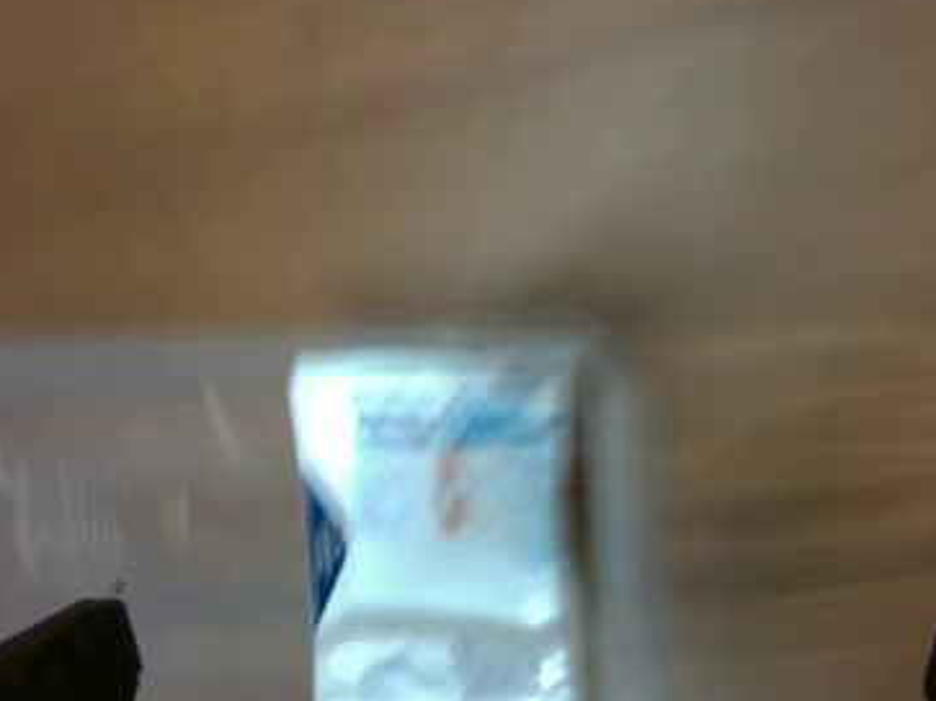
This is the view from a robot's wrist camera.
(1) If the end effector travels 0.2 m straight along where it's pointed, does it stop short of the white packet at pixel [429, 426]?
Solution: No
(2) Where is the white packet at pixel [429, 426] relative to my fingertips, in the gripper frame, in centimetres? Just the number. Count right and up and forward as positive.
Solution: [-2.5, -4.2, 12.1]
